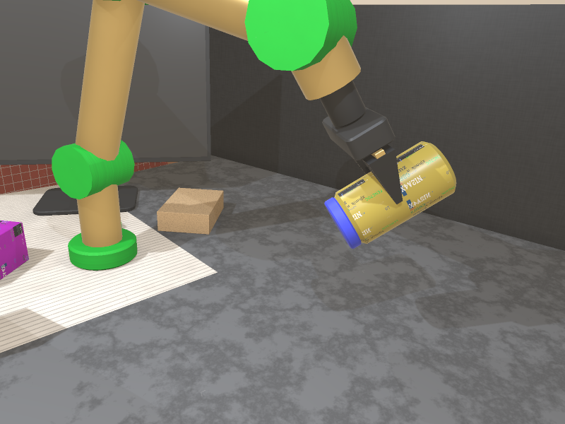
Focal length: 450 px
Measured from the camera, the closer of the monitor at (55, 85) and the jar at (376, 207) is the jar.
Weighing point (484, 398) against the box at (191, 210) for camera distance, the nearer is point (484, 398).
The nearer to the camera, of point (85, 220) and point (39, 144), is point (85, 220).
